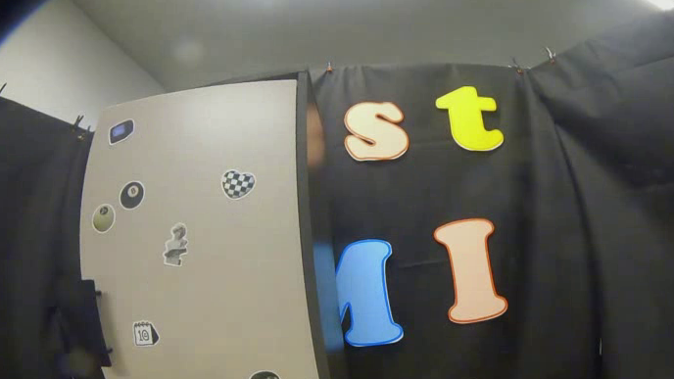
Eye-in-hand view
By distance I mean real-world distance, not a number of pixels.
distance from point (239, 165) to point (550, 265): 796 millimeters
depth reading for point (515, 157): 853 millimeters
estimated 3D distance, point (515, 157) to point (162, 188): 891 millimeters
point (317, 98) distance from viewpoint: 1020 millimeters
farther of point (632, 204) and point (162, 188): point (632, 204)
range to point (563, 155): 789 millimeters
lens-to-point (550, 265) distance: 701 millimeters
